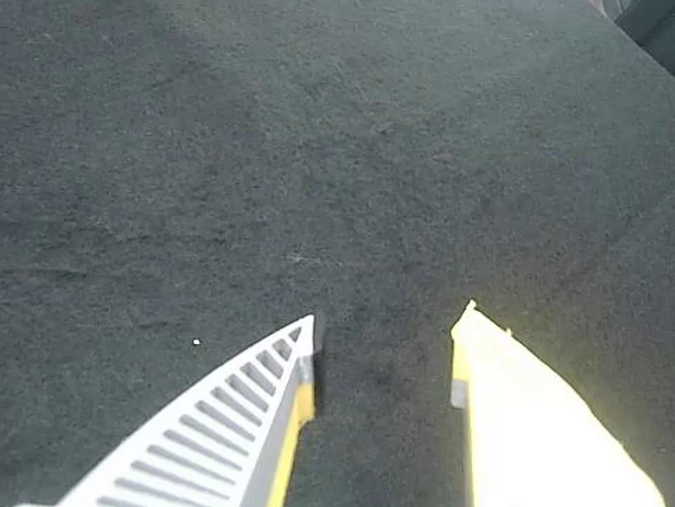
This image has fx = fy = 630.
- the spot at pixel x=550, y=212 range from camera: 30 centimeters
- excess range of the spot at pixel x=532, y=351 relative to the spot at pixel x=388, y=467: 4 centimeters
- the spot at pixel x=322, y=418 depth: 22 centimeters
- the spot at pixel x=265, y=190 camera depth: 26 centimeters
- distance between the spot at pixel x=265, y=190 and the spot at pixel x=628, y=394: 17 centimeters
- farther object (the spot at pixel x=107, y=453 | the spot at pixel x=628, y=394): The spot at pixel x=628, y=394
